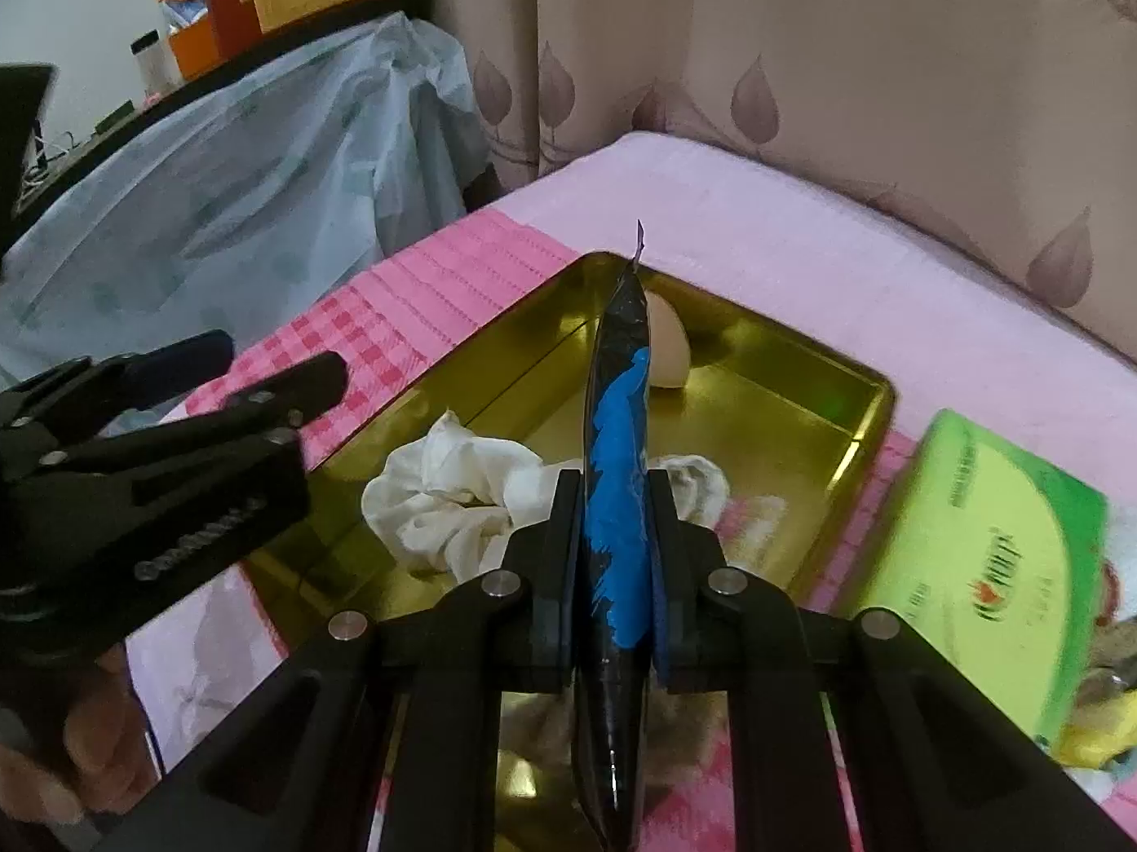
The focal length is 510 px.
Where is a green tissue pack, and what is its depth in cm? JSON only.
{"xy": [1000, 562], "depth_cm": 11.9}
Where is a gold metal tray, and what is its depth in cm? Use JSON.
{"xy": [788, 408], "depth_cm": 25.3}
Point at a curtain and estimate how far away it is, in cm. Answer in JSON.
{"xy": [861, 8], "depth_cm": 26.4}
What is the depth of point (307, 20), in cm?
51.3
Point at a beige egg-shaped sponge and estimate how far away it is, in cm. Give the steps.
Location: (667, 352)
Opposite edges: (666, 300), (671, 388)
Apparent span = √((671 - 666)² + (388 - 300)²) = 88 px
Physical span ≈ 4.4 cm
Depth = focal length · physical span / apparent span = 510 · 4.4 / 88 = 25.5 cm
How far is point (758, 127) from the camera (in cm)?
40.2
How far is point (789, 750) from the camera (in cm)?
4.4
